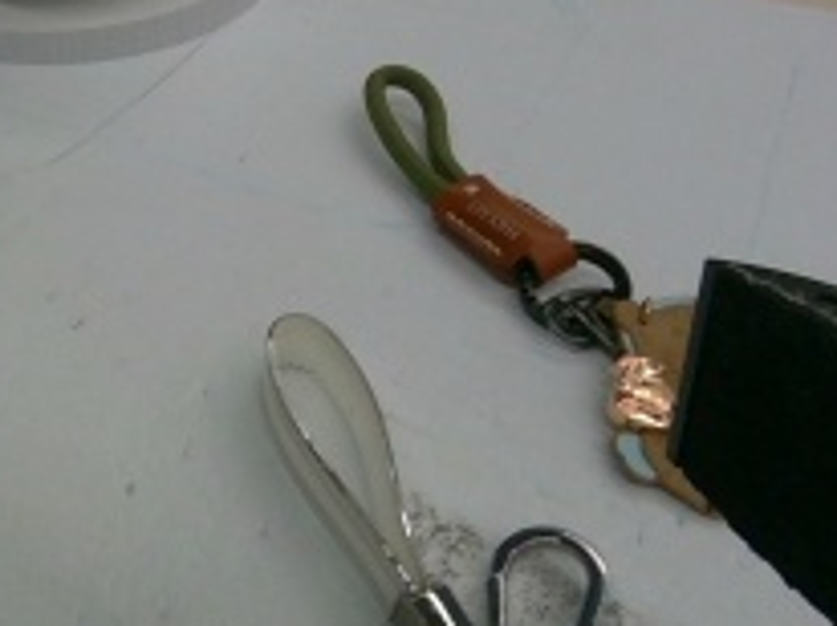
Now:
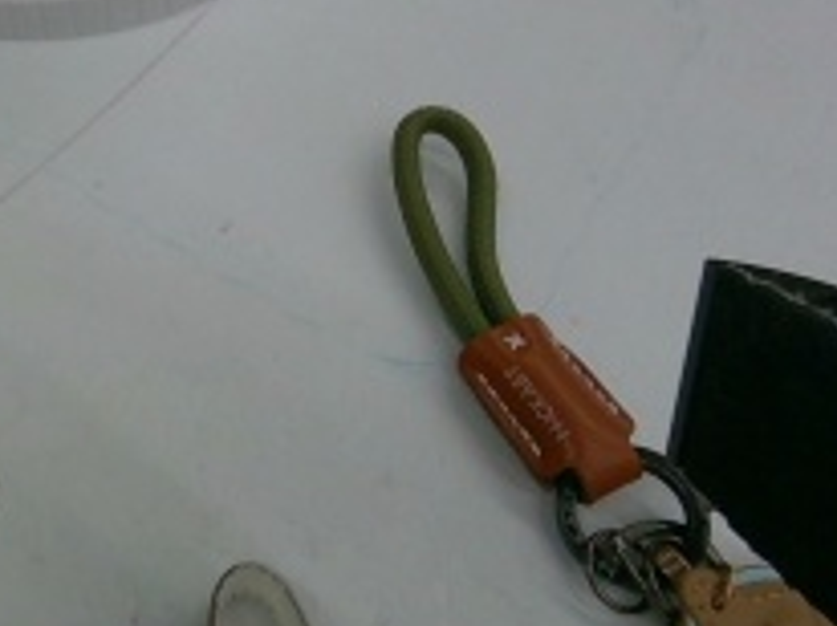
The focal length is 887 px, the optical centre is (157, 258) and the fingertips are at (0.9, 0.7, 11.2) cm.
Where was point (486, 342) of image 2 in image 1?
[450, 193]
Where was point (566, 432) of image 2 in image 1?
[517, 233]
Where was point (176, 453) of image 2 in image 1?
[222, 290]
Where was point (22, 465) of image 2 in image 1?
[101, 308]
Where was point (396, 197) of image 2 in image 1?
[370, 121]
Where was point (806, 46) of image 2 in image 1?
[663, 29]
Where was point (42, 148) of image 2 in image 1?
[91, 124]
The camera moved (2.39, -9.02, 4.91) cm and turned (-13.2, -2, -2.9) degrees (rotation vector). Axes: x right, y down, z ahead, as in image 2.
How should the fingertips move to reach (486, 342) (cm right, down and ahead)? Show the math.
Same point in image 1: (450, 193)
Lens distortion: small
Corrected for the turn = (450, 193) rotated by (13.2, 2, 2.9) degrees = (507, -5)
Parallax in y = -5 − 342 = -347 px
Pixels from centre = -5 − 258 = -263 px
Depth = (focal length × move down − pixels from centre × move ahead) ÷ parallax = (887 × (-9.02) − (-263) × 4.91) ÷ (-347) = (-8000.74 − (-1291.33)) ÷ (-347) = -6709.41 ÷ (-347) = 19.3 cm
Right of the camera = (x − centre x) × depth ÷ focal length = (486 − 157) × 19.3 ÷ 887 = 7.2 cm
Down from the camera = (y − centre y) × depth ÷ focal length = (342 − 258) × 19.3 ÷ 887 = 1.8 cm
Offset = (right, down, depth) − fingertips = (7.2, 1.8, 19.3) − (0.9, 0.7, 11.2) = (6.3, 1.1, 8.1) cm
Between the fingers? no
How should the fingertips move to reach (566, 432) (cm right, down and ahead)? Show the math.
Same point in image 1: (517, 233)
Lens distortion: small
Corrected for the turn = (517, 233) rotated by (13.2, 2, 2.9) degrees = (572, 42)
Parallax in y = 42 − 432 = -390 px
Pixels from centre = 42 − 258 = -216 px
Depth = (focal length × move down − pixels from centre × move ahead) ÷ parallax = (887 × (-9.02) − (-216) × 4.91) ÷ (-390) = (-8000.74 − (-1060.56)) ÷ (-390) = -6940.18 ÷ (-390) = 17.8 cm
Right of the camera = (x − centre x) × depth ÷ focal length = (566 − 157) × 17.8 ÷ 887 = 8.2 cm
Down from the camera = (y − centre y) × depth ÷ focal length = (432 − 258) × 17.8 ÷ 887 = 3.5 cm
Offset = (right, down, depth) − fingertips = (8.2, 3.5, 17.8) − (0.9, 0.7, 11.2) = (7.3, 2.8, 6.6) cm
Between the fingers? no
